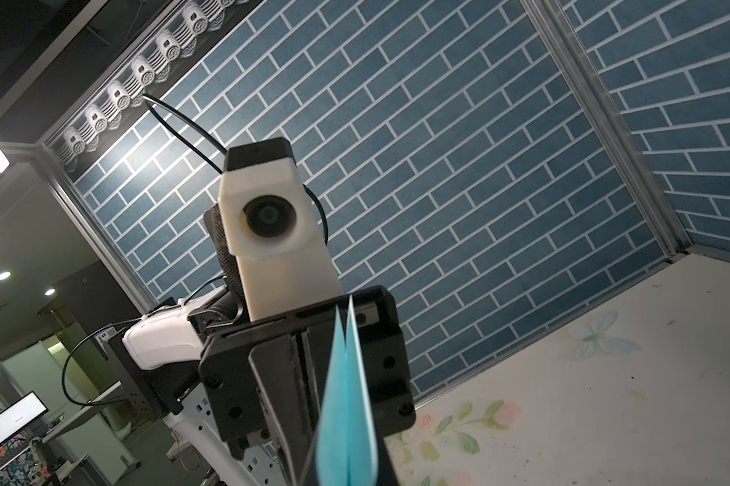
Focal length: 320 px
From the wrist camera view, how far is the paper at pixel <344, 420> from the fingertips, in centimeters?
2.4 centimetres.

